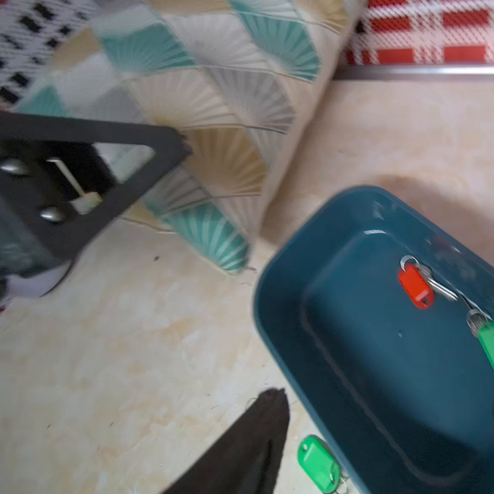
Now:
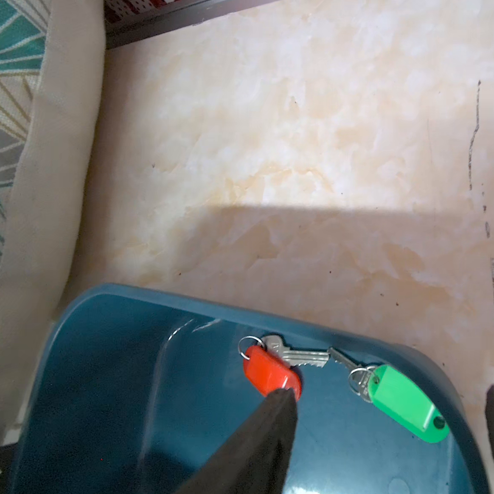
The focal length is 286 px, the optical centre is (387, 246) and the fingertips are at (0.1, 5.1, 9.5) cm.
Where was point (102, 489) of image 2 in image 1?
[279, 306]
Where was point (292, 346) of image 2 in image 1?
[435, 279]
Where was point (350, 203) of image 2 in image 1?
[480, 198]
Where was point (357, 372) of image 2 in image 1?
[476, 314]
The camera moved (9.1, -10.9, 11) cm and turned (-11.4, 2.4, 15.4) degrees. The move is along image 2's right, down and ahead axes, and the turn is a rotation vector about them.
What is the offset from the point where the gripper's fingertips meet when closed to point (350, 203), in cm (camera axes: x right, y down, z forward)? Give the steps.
In image 1: (480, 198)
Lens distortion: small
Without the rotation = (480, 198) rotated by (11.4, -2.4, -15.4) degrees = (448, 115)
Disparity in x = 448 - 350 = 98 px
Pixels from centre = 448 - 387 = 61 px
Depth = (focal length * move right - pixels from centre * move ahead) / disparity = (286 * 9.1 - 61 * 11) / 98 = (2602.6 - 671) / 98 = 1931.6 / 98 = 19.7 cm
Right of the camera ~ -2.6 cm
Down from the camera ~ -2.8 cm
Offset = (right, down, depth) - fingertips = (-2.6, -2.8, 19.7) - (0.1, 5.1, 9.5) = (-2.7, -7.9, 10.2) cm
Between the fingers? no
